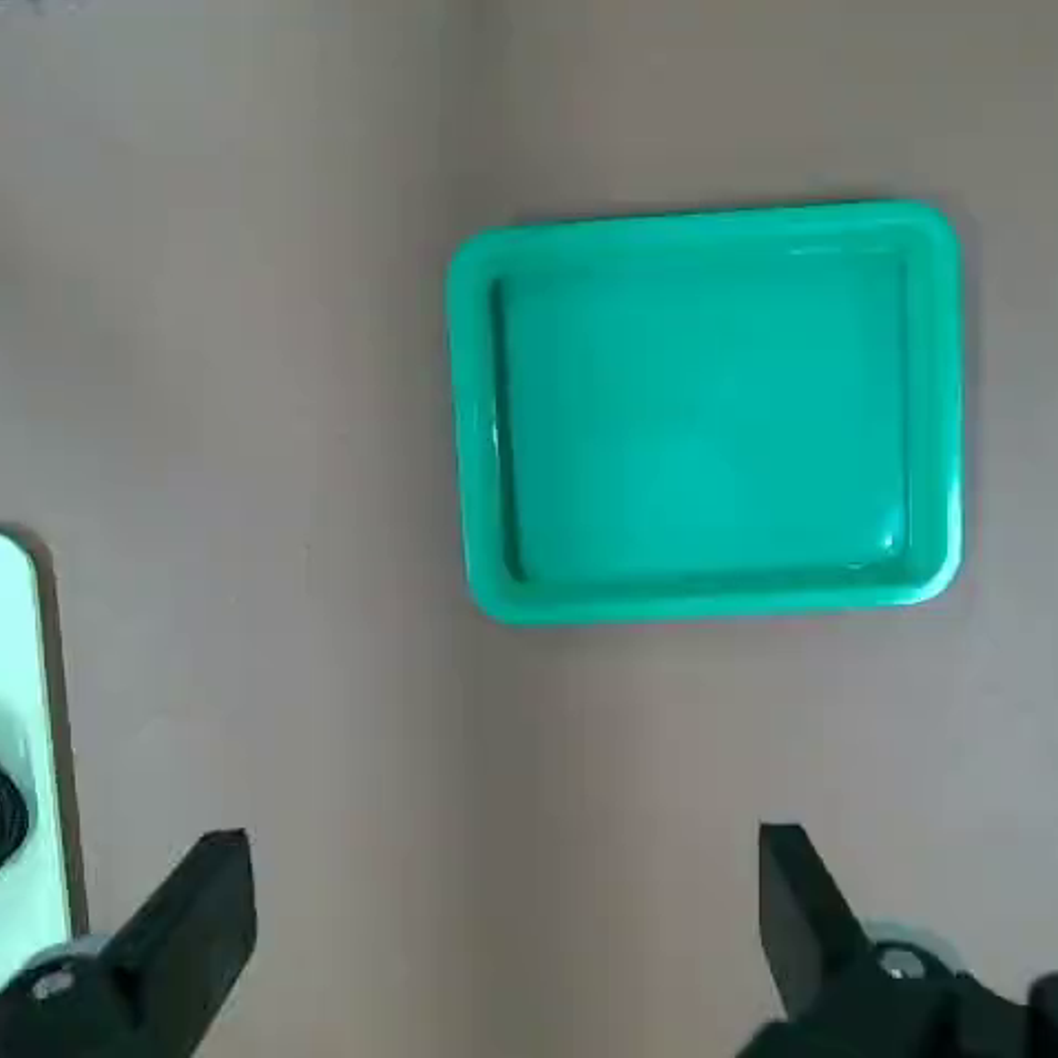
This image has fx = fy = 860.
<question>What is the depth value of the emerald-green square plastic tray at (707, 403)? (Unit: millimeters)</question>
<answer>594 mm</answer>
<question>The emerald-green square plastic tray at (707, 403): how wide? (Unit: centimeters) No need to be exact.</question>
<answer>34 cm</answer>
